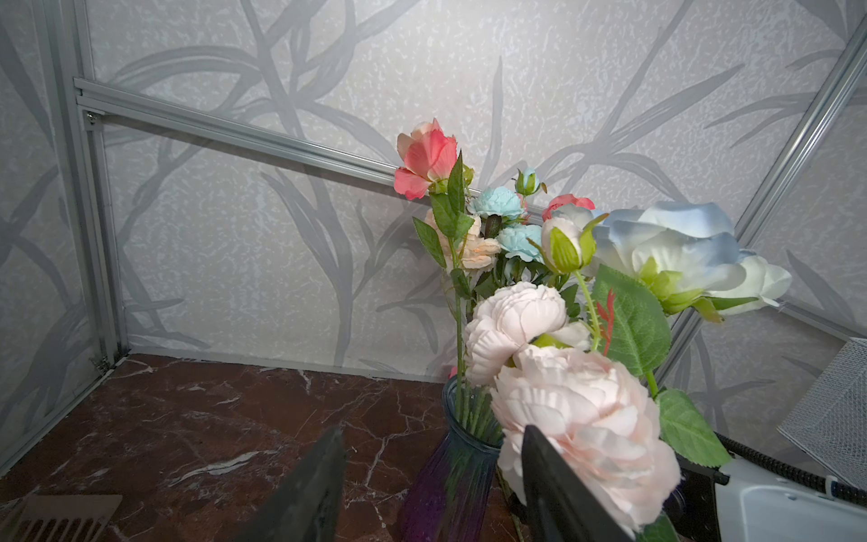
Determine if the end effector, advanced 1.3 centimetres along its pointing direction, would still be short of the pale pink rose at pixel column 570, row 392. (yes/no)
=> yes
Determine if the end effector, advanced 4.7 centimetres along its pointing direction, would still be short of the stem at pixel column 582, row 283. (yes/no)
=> yes
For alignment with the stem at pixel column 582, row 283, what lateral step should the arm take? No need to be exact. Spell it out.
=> nine centimetres right
